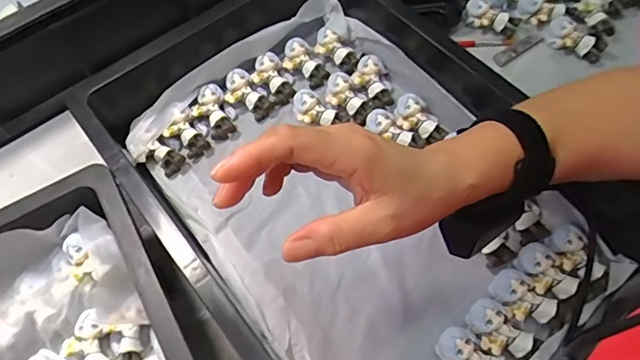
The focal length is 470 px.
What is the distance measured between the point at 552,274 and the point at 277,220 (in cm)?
24.0

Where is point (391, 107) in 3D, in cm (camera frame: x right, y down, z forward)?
(7.3, -7.4, 48.0)

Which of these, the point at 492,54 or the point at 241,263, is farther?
the point at 492,54

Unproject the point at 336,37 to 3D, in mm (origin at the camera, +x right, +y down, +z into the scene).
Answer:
(18, -152, 502)

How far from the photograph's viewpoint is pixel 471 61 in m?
0.41

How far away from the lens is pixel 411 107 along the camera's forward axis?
46.0cm

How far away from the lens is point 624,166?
314 mm

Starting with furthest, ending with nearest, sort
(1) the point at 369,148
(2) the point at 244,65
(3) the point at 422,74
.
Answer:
(2) the point at 244,65 > (3) the point at 422,74 > (1) the point at 369,148

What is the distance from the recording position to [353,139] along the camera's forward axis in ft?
0.84

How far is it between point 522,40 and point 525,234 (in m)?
0.21

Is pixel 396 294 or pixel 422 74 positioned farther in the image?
pixel 422 74

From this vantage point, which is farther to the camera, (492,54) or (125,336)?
(492,54)

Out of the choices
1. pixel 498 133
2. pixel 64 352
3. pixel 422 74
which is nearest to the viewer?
pixel 498 133

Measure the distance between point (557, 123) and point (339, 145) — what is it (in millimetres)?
154

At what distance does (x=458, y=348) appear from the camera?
0.36 metres

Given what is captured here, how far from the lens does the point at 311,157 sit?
0.25 meters

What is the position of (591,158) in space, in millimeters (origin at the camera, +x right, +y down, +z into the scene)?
(177, -14, 307)

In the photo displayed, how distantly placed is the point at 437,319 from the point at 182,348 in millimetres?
203

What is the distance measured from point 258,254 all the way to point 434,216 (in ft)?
0.68

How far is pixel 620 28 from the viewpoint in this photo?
475mm

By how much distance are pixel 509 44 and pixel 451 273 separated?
25.6 cm

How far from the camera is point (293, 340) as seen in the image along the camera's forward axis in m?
0.39

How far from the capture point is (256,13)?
545 mm
